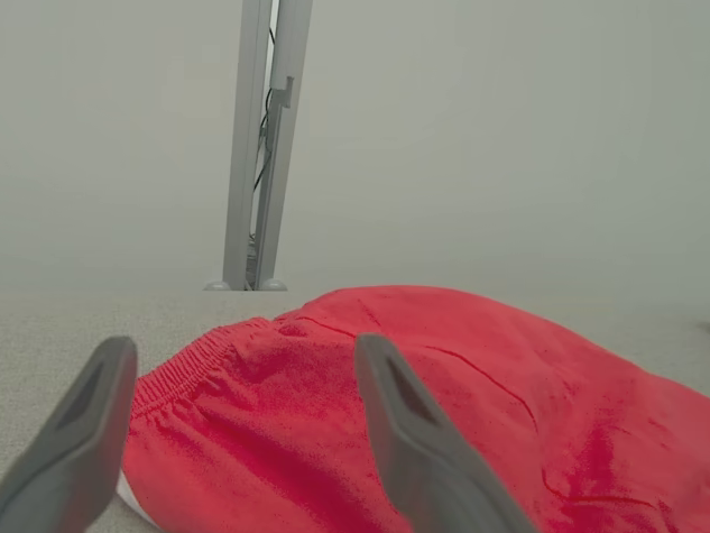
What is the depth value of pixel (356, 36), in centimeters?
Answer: 64.6 cm
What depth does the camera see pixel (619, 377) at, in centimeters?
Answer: 30.1 cm
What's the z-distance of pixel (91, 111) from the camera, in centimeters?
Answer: 58.0 cm
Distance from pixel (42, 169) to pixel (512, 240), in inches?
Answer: 24.6 in
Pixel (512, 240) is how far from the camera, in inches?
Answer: 32.8 in
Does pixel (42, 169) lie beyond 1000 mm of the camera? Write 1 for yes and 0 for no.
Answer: 0
